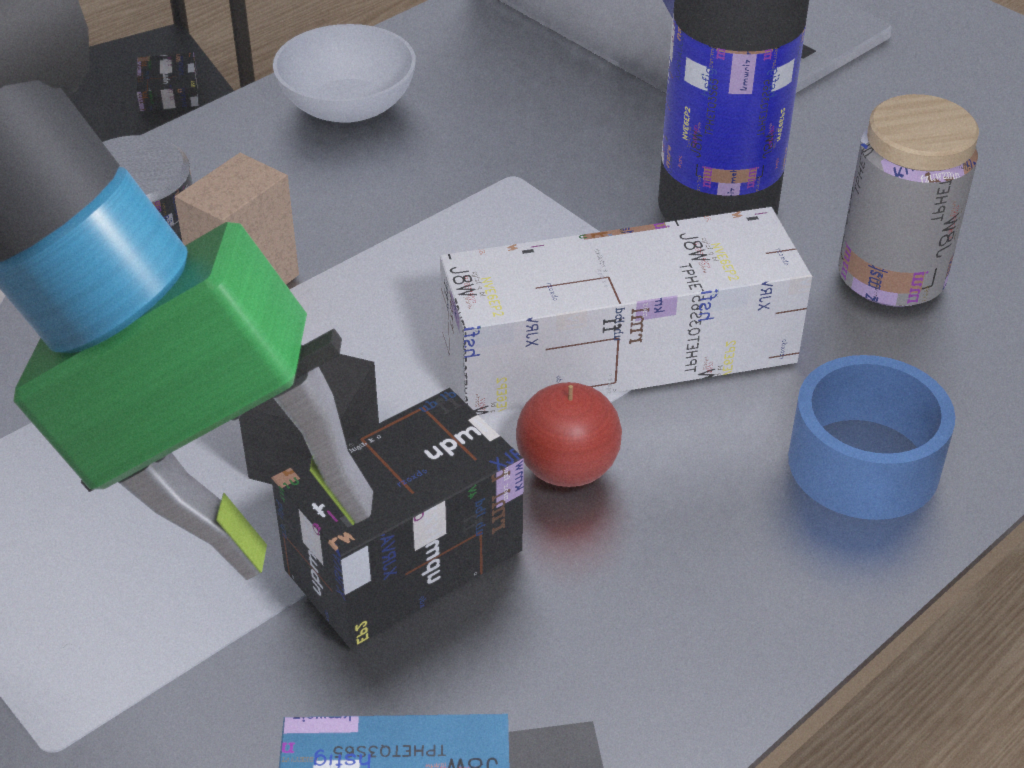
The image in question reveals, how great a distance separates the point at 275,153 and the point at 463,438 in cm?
42.0

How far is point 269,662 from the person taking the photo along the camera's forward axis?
866mm

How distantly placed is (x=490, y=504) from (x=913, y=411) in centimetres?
28.2

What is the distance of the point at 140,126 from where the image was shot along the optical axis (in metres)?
2.058

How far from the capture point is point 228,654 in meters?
0.870

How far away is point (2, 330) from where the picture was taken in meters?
1.063

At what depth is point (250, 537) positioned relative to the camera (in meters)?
0.625

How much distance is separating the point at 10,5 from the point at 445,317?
53.4 centimetres

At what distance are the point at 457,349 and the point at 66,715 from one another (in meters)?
0.319

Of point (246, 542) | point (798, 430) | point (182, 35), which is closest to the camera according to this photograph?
point (246, 542)

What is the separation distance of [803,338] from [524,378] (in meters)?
0.200

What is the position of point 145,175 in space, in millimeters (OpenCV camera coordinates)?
(-260, -148, 1131)

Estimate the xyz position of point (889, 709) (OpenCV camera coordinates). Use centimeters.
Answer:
(40.5, 34.9, 170.9)

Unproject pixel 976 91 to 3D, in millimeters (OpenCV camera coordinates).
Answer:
(372, -234, 1276)

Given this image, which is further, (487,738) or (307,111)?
(307,111)

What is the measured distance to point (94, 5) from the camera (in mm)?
2766

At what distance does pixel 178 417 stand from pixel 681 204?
630mm

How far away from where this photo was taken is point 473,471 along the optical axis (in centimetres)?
86.0

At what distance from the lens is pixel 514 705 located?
847mm

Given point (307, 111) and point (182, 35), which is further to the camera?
point (182, 35)

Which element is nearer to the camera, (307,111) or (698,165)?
(698,165)

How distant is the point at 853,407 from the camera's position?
996 mm

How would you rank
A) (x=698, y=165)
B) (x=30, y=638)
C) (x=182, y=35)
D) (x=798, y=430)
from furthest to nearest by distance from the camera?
(x=182, y=35) > (x=698, y=165) > (x=798, y=430) > (x=30, y=638)
